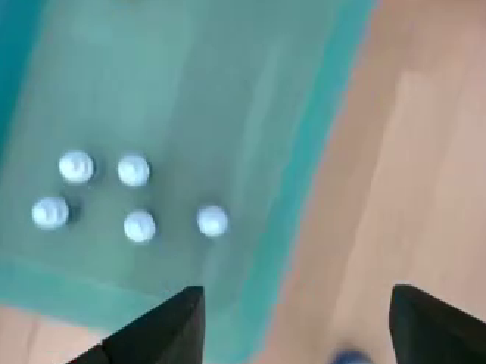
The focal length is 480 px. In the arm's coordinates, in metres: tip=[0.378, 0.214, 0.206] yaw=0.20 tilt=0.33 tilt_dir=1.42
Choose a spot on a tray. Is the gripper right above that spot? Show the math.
Tray: at (210, 127)
Where the gripper would land: (237, 236)
Gap right in the picture ~ -0.018 m
Gap up in the picture ~ 0.072 m
Picture right, in the arm's axes = (cos(yaw), sin(yaw)) = (cos(0.20), sin(0.20)) = (0.980, 0.199)
Picture up, in the arm's axes = (-sin(yaw), cos(yaw)) = (-0.199, 0.980)
Move = gap right * picture right + gap up * picture up = -0.018 * (0.980, 0.199) + 0.072 * (-0.199, 0.980) = (-0.032, 0.067) m
New position = tip + move = (0.378, 0.214) + (-0.032, 0.067) = (0.346, 0.281) m
Distance to move = sqrt((-0.032)**2 + 0.067**2) = 0.074 m
Lined up (within 0.02 m)? 0.074 >= 0.02, so no
